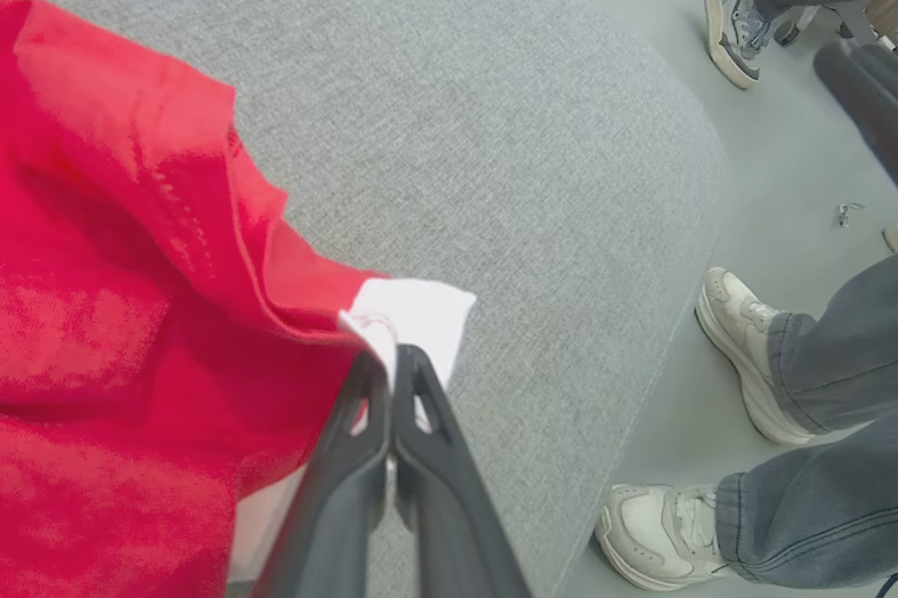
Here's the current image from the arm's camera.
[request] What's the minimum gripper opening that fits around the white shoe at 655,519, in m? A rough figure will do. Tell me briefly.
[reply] The span of the white shoe at 655,519 from edge to edge is 0.12 m.
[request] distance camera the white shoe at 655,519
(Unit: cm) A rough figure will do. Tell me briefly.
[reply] Relative to the camera, the white shoe at 655,519 sits at a depth of 58 cm.
